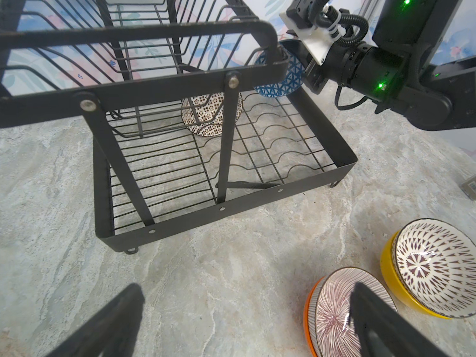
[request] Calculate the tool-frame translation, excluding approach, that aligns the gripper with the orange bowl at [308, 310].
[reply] To line the gripper up with the orange bowl at [308, 310] in its own frame, it should move 7.4 centimetres right and 16.0 centimetres down.
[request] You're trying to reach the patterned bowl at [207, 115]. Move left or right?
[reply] I'd say left.
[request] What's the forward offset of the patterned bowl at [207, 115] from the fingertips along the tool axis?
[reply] Approx. 38.6 centimetres.
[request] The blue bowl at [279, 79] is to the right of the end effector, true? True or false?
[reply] True.
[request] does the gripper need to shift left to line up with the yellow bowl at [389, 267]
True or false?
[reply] False.
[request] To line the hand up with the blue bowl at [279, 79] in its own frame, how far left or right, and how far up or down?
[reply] To center the blue bowl at [279, 79] on the tool axis, the gripper moves 3.0 centimetres right and 7.1 centimetres up.
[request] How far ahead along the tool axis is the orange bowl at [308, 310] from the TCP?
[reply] 9.3 centimetres along the approach axis.
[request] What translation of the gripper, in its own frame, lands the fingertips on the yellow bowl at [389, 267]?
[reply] It's 20.2 centimetres right, 16.0 centimetres down and 14.8 centimetres forward in the gripper's frame.
